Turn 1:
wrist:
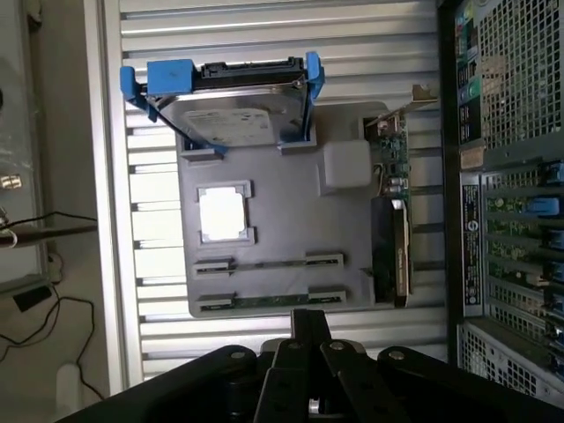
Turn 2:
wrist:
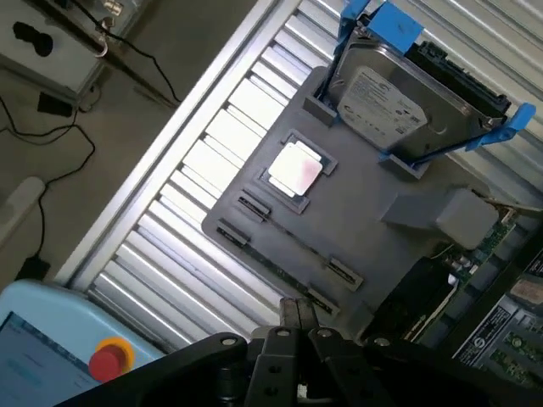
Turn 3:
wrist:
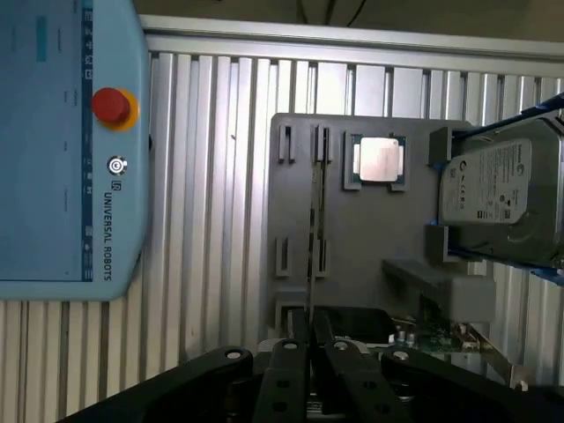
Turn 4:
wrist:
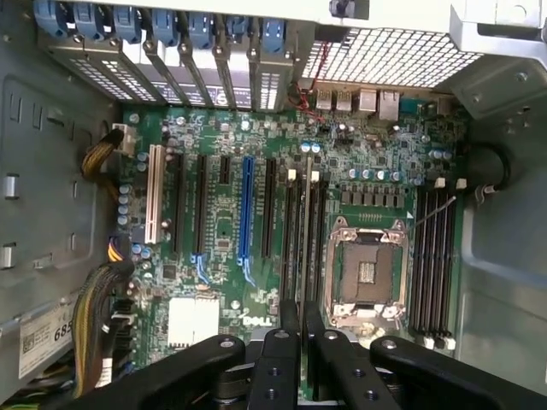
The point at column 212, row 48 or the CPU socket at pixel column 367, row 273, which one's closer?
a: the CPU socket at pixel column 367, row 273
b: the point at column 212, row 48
b: the point at column 212, row 48
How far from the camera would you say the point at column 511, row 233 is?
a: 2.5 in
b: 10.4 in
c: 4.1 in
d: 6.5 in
b: 10.4 in
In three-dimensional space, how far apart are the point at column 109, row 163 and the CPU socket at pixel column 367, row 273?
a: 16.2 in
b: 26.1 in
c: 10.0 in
c: 10.0 in
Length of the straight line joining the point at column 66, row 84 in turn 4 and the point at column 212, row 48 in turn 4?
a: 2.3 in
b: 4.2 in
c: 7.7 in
b: 4.2 in
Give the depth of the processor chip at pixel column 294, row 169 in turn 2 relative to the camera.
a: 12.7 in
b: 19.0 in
a: 12.7 in
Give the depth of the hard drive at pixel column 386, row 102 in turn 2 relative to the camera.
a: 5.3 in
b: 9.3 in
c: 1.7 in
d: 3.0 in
b: 9.3 in
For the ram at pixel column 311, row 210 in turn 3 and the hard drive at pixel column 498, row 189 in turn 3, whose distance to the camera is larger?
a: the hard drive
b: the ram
b: the ram
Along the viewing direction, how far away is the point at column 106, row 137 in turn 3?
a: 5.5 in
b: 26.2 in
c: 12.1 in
c: 12.1 in
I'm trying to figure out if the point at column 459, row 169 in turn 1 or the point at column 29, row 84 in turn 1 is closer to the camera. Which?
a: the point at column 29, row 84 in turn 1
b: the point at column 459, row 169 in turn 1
b: the point at column 459, row 169 in turn 1
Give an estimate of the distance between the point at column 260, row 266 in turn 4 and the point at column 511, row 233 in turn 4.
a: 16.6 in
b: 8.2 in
b: 8.2 in
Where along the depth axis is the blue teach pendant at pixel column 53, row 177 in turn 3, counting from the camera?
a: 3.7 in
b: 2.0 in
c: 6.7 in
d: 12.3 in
d: 12.3 in
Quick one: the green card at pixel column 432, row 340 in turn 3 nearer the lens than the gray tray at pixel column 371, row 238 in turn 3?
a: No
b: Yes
b: Yes
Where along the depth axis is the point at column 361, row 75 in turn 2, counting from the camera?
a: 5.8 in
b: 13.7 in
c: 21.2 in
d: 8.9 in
d: 8.9 in
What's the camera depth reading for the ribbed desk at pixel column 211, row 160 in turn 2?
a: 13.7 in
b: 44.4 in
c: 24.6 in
a: 13.7 in
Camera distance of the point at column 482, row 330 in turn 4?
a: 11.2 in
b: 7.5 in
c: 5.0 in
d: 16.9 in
a: 11.2 in
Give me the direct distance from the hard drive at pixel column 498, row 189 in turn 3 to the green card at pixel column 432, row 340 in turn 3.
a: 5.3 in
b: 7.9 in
a: 5.3 in
